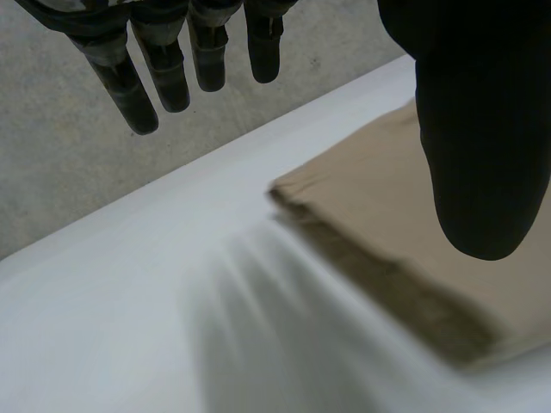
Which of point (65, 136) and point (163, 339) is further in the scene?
point (65, 136)

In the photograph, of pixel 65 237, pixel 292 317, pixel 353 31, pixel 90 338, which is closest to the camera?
pixel 292 317

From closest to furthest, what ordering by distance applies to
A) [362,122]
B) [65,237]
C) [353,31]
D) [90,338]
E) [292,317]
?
[292,317] < [90,338] < [362,122] < [65,237] < [353,31]

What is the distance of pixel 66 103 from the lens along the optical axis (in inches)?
23.69

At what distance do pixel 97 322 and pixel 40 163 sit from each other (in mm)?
456

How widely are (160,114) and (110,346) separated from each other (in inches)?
20.10

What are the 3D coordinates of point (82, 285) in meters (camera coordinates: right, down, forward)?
(-0.221, 0.087, 0.383)

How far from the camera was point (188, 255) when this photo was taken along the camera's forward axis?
1.120ft

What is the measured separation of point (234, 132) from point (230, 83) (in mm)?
102

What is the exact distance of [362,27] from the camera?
30.42 inches

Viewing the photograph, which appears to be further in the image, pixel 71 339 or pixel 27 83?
pixel 27 83

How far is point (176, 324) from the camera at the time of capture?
252 millimetres

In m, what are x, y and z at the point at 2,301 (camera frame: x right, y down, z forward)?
(-0.363, 0.122, 0.443)

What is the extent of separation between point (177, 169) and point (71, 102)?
0.221 m

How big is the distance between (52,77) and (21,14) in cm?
9.8

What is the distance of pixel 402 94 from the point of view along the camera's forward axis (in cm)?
54.0

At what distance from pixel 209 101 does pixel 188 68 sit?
0.242ft

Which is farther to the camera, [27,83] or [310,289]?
[27,83]

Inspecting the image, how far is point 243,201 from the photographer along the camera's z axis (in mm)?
409

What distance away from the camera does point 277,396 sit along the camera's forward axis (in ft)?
0.558

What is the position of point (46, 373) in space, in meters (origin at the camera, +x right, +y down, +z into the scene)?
(-0.181, 0.129, 0.263)

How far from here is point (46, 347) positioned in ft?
0.973

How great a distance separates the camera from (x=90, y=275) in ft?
1.295
